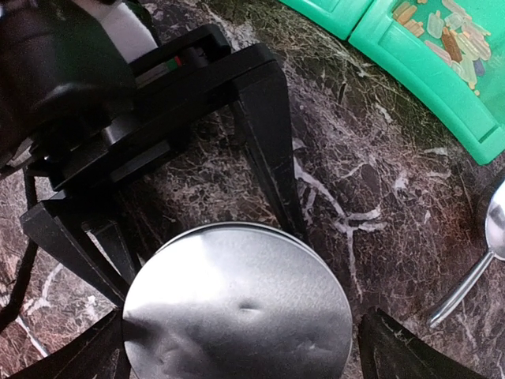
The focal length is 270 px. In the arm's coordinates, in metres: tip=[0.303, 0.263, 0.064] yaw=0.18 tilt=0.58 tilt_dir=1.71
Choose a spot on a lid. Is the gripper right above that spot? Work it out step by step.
Lid: pixel (235, 300)
Spot straight below the gripper: (246, 327)
Offset right in the image ≈ -0.003 m
Offset up in the image ≈ 0.015 m
Image right, in the arm's axes = (cos(yaw), sin(yaw)) = (cos(0.18), sin(0.18)) = (0.984, 0.179)
Image up, in the arm's axes = (-sin(yaw), cos(yaw)) = (-0.179, 0.984)
Move = offset right × image right + offset up × image up = -0.003 × (0.984, 0.179) + 0.015 × (-0.179, 0.984) = (-0.006, 0.014) m
New position = tip + move = (0.303, 0.263) + (-0.006, 0.014) = (0.297, 0.277) m
Distance to move = √((-0.006)² + 0.014²) = 0.015 m
Lined up (within 0.02 m)? 0.015 < 0.02, so yes
